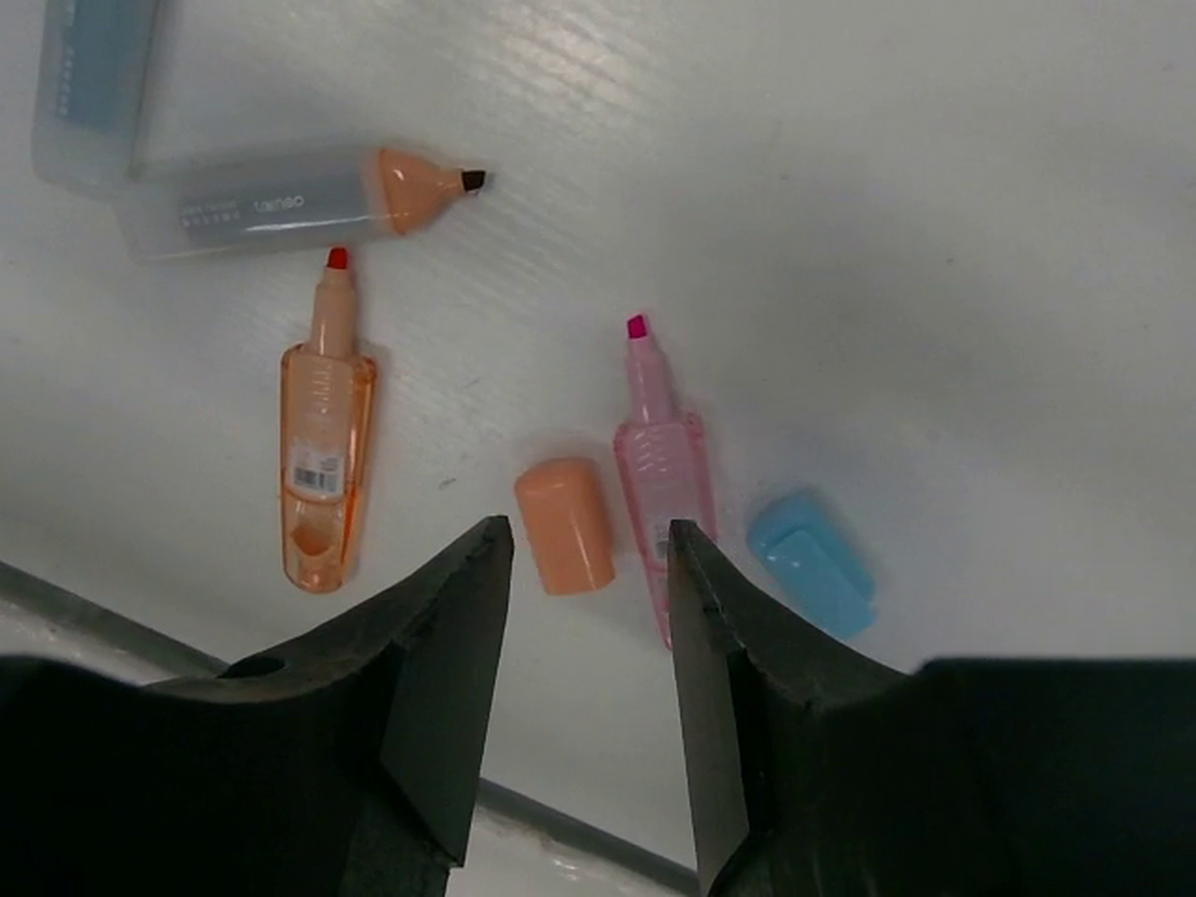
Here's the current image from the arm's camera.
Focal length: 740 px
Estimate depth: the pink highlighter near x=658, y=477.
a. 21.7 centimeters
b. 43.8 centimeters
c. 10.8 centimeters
a.
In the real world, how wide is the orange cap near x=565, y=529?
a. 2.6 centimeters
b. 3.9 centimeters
a.
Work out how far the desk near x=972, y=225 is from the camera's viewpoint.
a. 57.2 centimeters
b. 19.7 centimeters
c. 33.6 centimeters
b.
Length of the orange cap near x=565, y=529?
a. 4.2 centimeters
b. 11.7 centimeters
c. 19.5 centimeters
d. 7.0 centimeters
a.
